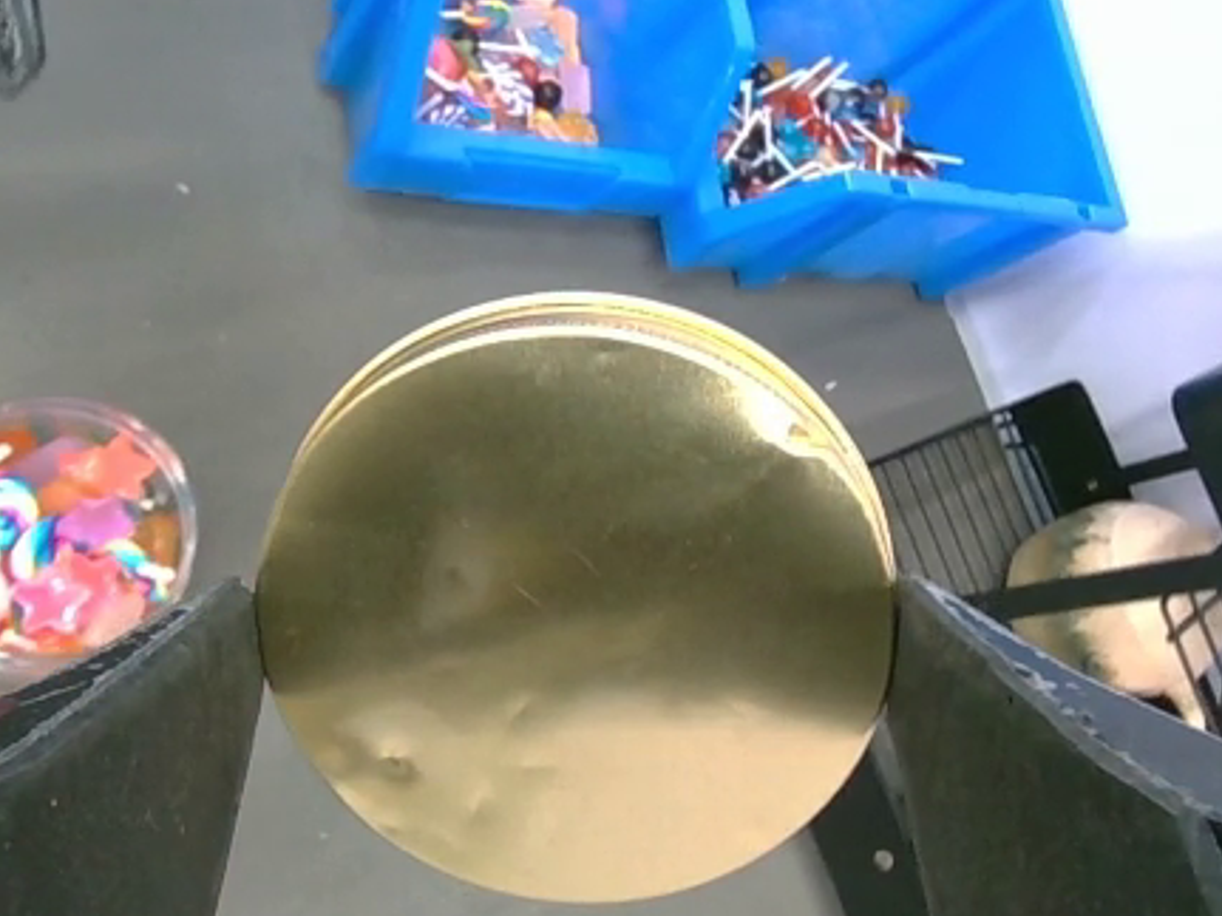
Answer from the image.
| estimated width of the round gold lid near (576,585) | 3.1 inches |
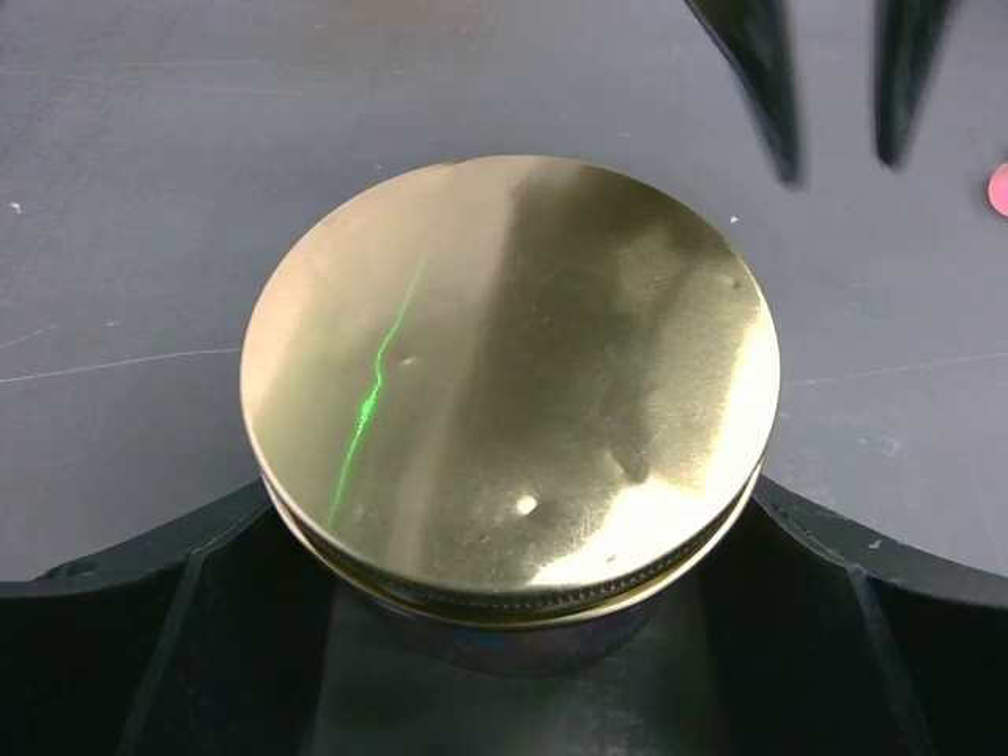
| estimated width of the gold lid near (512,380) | 3.1 inches |
